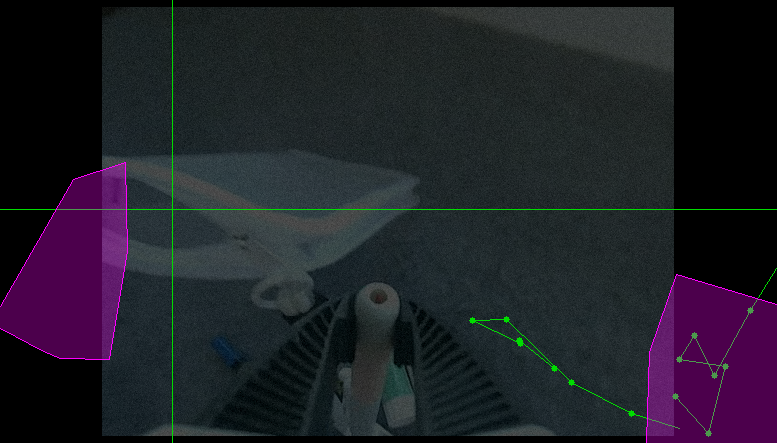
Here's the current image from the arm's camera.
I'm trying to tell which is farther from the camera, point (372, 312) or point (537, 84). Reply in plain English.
Ranking point (372, 312) and point (537, 84) by depth, the farther comes out as point (537, 84).
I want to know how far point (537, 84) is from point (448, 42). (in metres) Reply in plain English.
Taking depth into account, point (537, 84) and point (448, 42) are 0.119 m apart.
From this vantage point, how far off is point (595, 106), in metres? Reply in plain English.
The picture puts point (595, 106) at a depth of 0.401 m.
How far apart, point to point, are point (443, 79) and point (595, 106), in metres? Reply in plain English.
The vector from point (443, 79) to point (595, 106) has a length of 0.152 m.
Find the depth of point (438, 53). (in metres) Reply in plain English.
The picture puts point (438, 53) at a depth of 0.479 m.
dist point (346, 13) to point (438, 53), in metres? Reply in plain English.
Point (346, 13) and point (438, 53) sit about 0.149 m from each other.
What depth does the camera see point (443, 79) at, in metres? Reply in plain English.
Measured from the camera, point (443, 79) is 0.451 m away.
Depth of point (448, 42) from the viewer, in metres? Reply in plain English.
Point (448, 42) has a depth from the camera of 0.488 m.
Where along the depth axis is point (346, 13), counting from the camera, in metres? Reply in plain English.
The estimated depth of point (346, 13) from the camera is 0.547 m.
